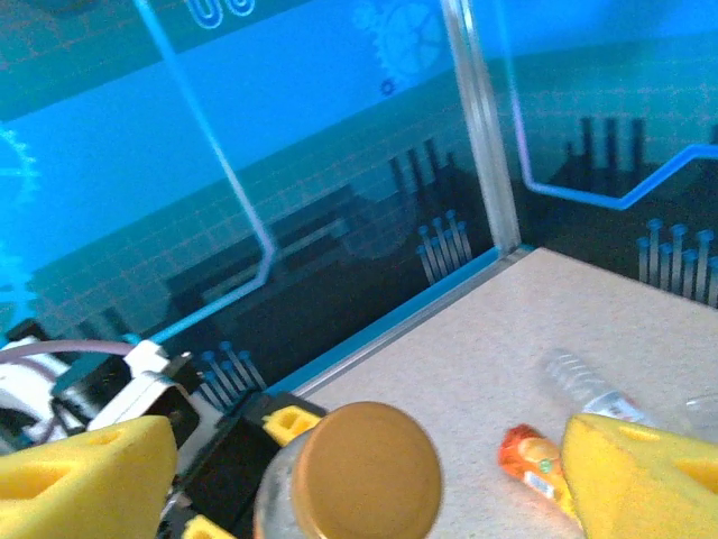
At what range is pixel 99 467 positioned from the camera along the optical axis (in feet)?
0.222

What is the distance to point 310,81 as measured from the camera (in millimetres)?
740

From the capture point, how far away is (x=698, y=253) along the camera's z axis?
2.138 ft

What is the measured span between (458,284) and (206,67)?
0.665 meters

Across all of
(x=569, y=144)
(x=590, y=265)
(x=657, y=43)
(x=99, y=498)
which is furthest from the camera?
(x=590, y=265)

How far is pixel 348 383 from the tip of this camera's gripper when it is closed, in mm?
744

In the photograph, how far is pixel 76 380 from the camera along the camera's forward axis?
0.277m

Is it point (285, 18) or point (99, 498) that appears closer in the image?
point (99, 498)

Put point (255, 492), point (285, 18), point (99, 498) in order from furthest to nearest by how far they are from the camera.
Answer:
point (285, 18)
point (255, 492)
point (99, 498)

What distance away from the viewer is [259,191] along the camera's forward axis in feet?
2.511

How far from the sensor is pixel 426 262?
3.184ft

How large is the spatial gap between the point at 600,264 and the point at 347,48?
0.613m

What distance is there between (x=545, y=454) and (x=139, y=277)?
65.5cm

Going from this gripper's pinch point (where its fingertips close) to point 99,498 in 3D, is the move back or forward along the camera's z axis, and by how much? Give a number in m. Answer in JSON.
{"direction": "back", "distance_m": 0.027}

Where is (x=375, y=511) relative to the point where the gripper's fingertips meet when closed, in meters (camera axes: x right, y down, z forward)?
(0.002, 0.020, 0.008)

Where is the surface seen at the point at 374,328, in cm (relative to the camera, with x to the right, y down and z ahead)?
(2.9, 11.7, 95.2)

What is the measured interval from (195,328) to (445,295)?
0.523 meters

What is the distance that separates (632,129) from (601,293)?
0.935ft

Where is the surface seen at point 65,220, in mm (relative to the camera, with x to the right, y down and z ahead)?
(-443, -80, 653)

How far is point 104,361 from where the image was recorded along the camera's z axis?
284 millimetres

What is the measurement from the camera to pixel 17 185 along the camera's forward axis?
0.614 m

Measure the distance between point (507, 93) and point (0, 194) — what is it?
2.772 ft

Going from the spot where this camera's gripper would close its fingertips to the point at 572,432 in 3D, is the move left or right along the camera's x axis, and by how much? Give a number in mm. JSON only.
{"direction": "right", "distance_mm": 41}

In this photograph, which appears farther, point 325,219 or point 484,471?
point 325,219

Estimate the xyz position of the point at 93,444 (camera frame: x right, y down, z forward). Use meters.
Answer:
(-0.047, 0.030, 0.076)

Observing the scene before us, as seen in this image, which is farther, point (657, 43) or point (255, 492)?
point (657, 43)

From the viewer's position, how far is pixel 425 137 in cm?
87.1
